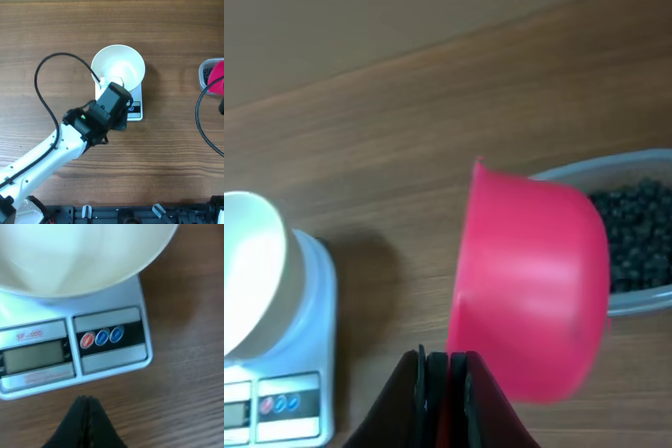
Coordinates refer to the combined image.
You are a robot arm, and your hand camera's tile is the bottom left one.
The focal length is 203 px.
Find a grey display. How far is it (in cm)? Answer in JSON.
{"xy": [32, 357], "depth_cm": 17.8}
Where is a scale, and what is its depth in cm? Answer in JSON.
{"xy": [67, 358], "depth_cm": 18.5}
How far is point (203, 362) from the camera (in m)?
0.229
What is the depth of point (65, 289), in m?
0.169
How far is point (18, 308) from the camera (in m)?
0.175
